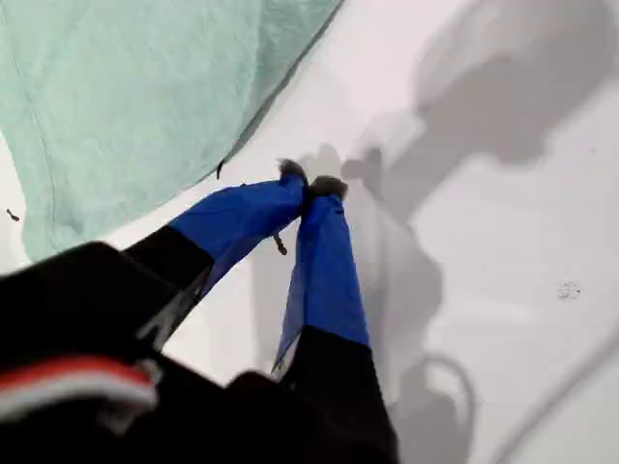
Q: Distance of the point at x=574, y=183 relative to the point at x=370, y=192 (metres)?
A: About 0.066 m, straight-line.
Q: Distance of the point at x=38, y=168 relative to the point at x=504, y=403 (metres)?
A: About 0.275 m, straight-line.
Q: Distance of the point at x=408, y=18 relative to the point at x=406, y=299 (metres)?
A: About 0.099 m, straight-line.
Q: depth of the point at x=252, y=268
In metres, please.
A: 0.216 m.
Q: In this picture, how far from the camera is the point at x=574, y=183 (metres)?
A: About 0.144 m from the camera.
Q: Give the depth of the point at x=408, y=18 relative to the camera. In metres, please.
A: I'd say 0.151 m.
